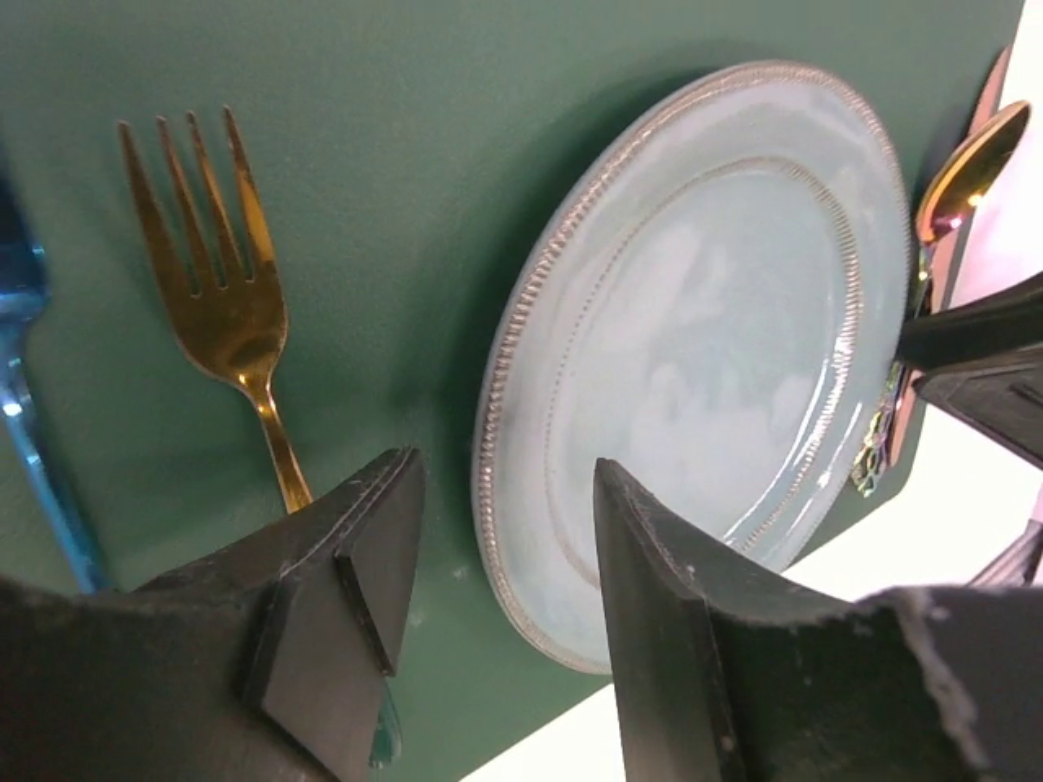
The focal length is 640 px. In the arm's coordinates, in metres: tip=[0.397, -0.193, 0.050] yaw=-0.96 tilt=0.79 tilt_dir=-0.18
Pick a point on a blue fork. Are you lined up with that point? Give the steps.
Blue fork: pixel (23, 276)
Where the gripper would land if lowered vertically: (434, 414)
Gap right in the image: about -0.082 m
Gap up in the image: about 0.048 m
Image right, in the arm's axes = (cos(yaw), sin(yaw)) = (cos(-0.96), sin(-0.96)) = (0.574, -0.819)
Image up, in the arm's axes = (-sin(yaw), cos(yaw)) = (0.819, 0.574)
Move = gap right * image right + gap up * image up = -0.082 * (0.574, -0.819) + 0.048 * (0.819, 0.574) = (-0.008, 0.095) m
New position = tip + move = (0.397, -0.193) + (-0.008, 0.095) = (0.389, -0.098) m
Length of the move = sqrt((-0.008)^2 + 0.095^2) = 0.095 m
Lined up (within 0.02 m)? 0.095 >= 0.02, so no
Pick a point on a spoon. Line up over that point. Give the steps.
Spoon: pixel (957, 188)
Where the gripper would land if lowered vertically: (434, 414)
Gap right in the image: about 0.257 m
Gap up in the image: about 0.055 m
Image right, in the arm's axes = (cos(yaw), sin(yaw)) = (cos(-0.96), sin(-0.96)) = (0.574, -0.819)
Image up, in the arm's axes = (-sin(yaw), cos(yaw)) = (0.819, 0.574)
Move = gap right * image right + gap up * image up = 0.257 * (0.574, -0.819) + 0.055 * (0.819, 0.574) = (0.193, -0.179) m
New position = tip + move = (0.397, -0.193) + (0.193, -0.179) = (0.590, -0.372) m
Length of the move = sqrt(0.193^2 + (-0.179)^2) = 0.263 m
Already lined up (within 0.02 m)? 0.263 >= 0.02, so no
